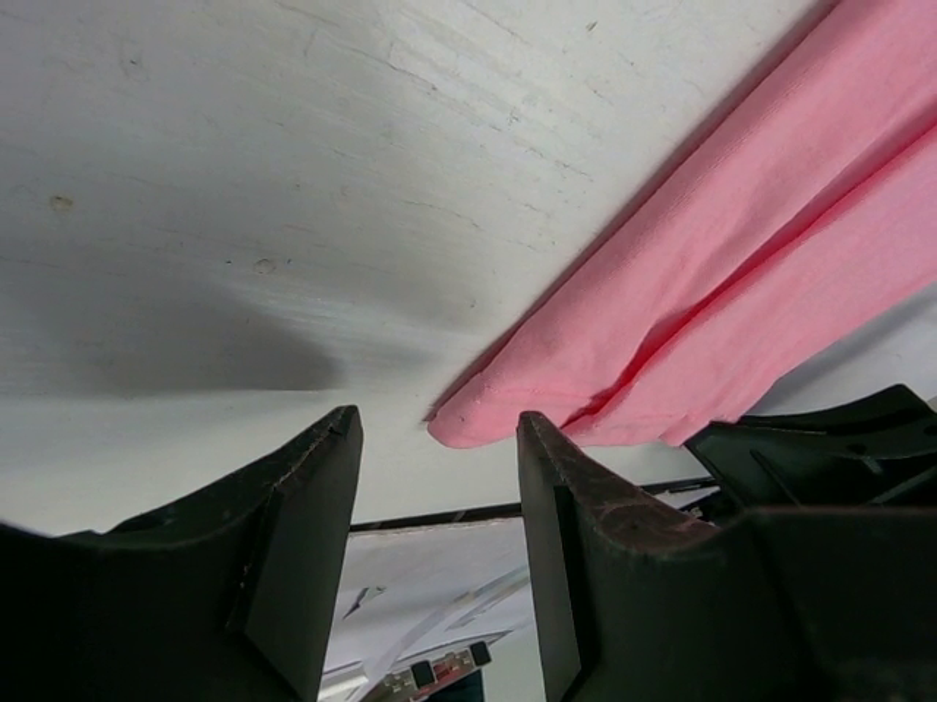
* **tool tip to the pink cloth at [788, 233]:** 12 cm
